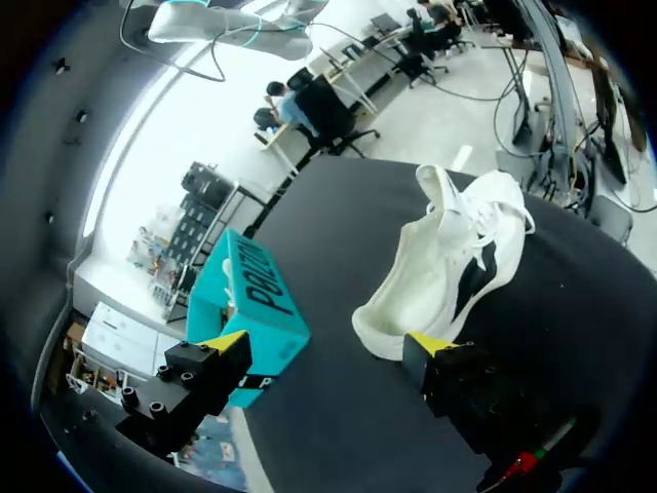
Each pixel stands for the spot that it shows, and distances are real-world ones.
A straight line from point (372,227) to point (372,74) would be 3.83m long.
In camera coordinates, point (372,227) has a depth of 0.41m.
A string stretched from point (157,159) to point (240,126) would measure 1.27m.
The camera sees point (270,126) at a depth of 2.43m.
From the camera's viewpoint, the farther of point (372,74) and point (157,159) is point (372,74).
A string stretched from point (270,126) to point (292,228) would measure 2.47m.
Point (292,228) is at a depth of 0.65m.
From the viewpoint of this photo, point (429,388) is 0.07m away.
